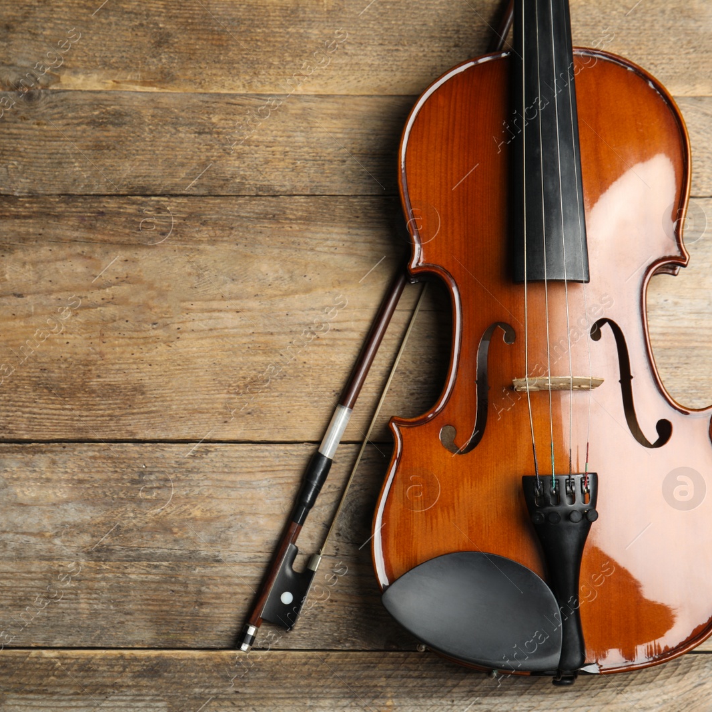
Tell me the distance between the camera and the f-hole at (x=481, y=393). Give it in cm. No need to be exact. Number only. 44
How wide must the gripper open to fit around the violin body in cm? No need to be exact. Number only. 18
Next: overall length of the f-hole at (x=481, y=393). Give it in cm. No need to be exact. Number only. 8
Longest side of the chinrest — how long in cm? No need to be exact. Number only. 10
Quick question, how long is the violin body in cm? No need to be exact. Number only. 36
